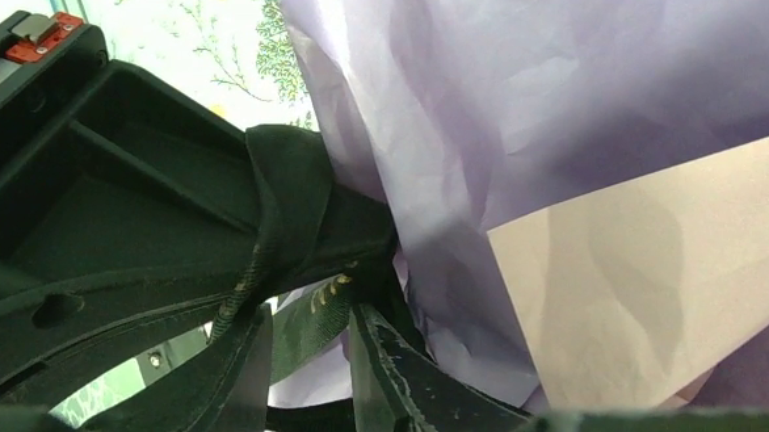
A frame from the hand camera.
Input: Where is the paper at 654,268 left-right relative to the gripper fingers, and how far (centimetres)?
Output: right 4.4
